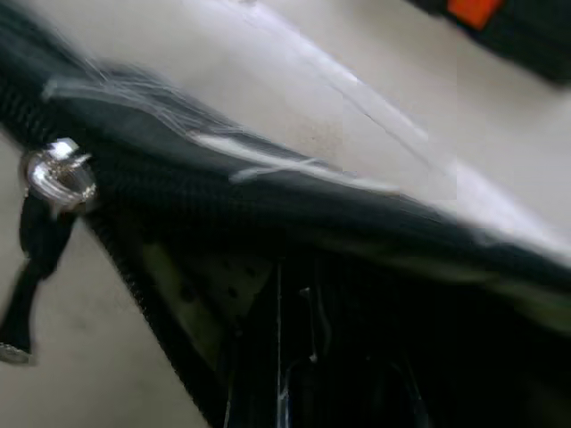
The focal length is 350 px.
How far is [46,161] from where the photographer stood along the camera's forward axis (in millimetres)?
64

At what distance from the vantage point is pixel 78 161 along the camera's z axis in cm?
6.5

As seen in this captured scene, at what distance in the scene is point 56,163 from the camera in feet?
0.210

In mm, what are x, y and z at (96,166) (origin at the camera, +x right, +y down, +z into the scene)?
(-34, -9, 65)

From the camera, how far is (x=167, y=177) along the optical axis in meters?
0.063

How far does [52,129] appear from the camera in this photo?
0.224ft

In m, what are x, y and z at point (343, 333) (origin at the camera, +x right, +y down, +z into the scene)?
(0.011, 0.021, 0.061)

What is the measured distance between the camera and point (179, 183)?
2.48 inches

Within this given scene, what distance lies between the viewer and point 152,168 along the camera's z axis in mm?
64

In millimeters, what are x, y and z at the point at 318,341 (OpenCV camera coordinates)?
(6, 22, 60)

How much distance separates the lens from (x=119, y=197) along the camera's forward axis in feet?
0.212

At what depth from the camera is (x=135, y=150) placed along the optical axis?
66 millimetres
